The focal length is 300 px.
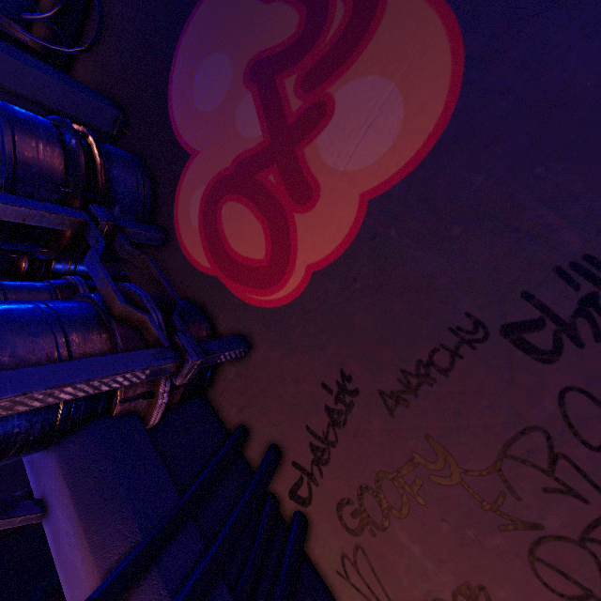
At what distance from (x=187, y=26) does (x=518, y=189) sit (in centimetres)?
474

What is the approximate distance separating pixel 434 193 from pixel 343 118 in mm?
1216

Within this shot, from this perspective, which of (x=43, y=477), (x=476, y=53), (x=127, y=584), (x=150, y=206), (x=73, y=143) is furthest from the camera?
(x=150, y=206)

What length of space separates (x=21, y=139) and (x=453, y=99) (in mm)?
4364

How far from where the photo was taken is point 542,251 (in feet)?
7.14

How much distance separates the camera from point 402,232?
8.80ft

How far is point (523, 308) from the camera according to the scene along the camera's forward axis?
7.34ft

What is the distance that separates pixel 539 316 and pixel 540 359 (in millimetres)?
308

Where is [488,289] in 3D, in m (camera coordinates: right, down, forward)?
(1.47, -0.08, 2.35)

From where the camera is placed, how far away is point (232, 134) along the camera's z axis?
3.73 m

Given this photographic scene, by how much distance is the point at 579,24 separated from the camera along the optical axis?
2064 mm

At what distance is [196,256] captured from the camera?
13.4 ft

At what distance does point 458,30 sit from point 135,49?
4.90 metres

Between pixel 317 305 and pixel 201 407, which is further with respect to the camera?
pixel 201 407

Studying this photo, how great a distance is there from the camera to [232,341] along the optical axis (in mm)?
3406

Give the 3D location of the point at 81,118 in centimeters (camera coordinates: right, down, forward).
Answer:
(-333, -276, 457)

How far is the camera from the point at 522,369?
88.3 inches

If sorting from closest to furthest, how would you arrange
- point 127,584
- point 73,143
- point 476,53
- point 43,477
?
point 127,584
point 476,53
point 43,477
point 73,143

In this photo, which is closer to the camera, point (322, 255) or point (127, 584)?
point (127, 584)

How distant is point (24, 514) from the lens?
8.01 ft

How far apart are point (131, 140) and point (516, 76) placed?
5137 mm

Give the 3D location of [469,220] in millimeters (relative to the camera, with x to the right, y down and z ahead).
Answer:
(1354, -645, 2414)

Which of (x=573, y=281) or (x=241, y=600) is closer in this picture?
(x=573, y=281)
